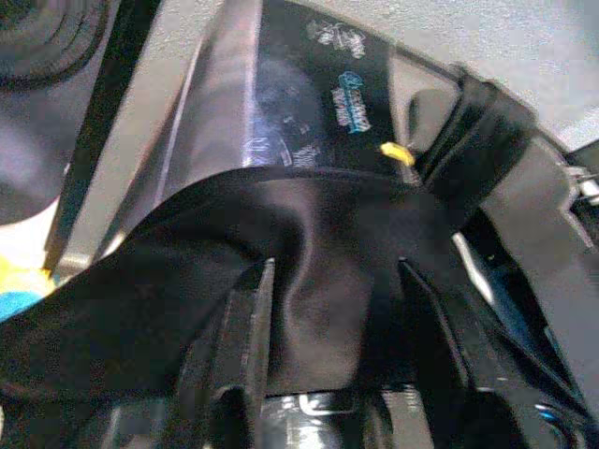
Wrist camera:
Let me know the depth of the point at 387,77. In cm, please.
roughly 25 cm
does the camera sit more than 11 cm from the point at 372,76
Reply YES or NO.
YES
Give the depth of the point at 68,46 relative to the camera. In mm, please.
roughly 572 mm
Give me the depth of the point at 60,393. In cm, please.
roughly 9 cm
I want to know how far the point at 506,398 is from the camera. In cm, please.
roughly 6 cm
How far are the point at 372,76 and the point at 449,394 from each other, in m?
roughly 0.21 m
